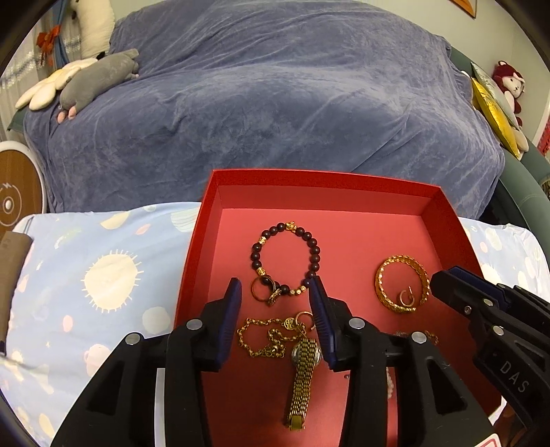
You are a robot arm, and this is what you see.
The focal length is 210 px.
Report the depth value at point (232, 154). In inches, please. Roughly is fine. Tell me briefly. From where the picture was taken, point (232, 154) is about 22 inches away.
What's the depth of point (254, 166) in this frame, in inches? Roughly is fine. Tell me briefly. From where the picture was taken, point (254, 166) is about 23 inches away.
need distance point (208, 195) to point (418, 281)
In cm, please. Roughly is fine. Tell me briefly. From point (208, 195) to point (418, 281) it is 21 centimetres.
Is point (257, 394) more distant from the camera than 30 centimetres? No
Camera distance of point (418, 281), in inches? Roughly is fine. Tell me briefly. Measured from the camera, point (418, 281) is 7 inches away.
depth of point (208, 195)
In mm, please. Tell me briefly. The camera sees point (208, 195) at a depth of 162 millimetres.
